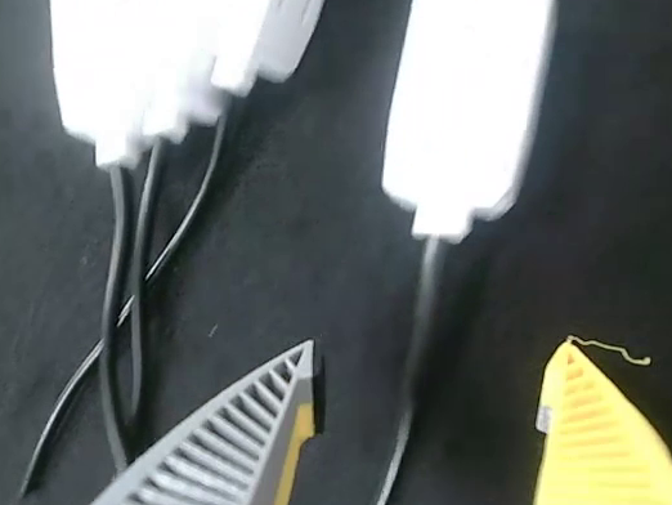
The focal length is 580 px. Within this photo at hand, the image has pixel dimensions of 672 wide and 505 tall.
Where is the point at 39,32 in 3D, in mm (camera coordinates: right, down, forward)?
(-106, -78, 214)

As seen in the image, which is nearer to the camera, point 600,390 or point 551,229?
point 600,390

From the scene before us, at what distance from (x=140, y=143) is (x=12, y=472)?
0.110 metres

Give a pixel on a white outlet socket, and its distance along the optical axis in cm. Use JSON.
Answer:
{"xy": [471, 88], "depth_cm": 13.2}

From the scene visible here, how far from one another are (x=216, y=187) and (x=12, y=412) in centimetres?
9.9

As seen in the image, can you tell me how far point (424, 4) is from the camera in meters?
0.140

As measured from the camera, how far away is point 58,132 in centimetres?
20.2

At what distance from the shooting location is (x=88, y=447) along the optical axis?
176 millimetres

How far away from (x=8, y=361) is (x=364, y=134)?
13.7 centimetres

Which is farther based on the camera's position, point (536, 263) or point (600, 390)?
point (536, 263)

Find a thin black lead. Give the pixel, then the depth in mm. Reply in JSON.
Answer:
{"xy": [403, 416], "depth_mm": 144}

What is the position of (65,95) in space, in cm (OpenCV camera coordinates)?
(-7.5, -4.3, 16.6)

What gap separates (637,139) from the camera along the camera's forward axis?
136mm

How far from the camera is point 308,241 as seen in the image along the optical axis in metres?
0.161

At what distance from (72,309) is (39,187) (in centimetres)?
4.6

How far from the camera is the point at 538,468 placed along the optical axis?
13.1 centimetres

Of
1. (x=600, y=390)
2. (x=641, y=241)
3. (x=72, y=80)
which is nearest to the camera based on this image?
(x=600, y=390)

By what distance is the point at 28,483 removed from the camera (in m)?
0.180

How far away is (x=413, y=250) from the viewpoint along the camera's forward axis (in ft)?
0.494
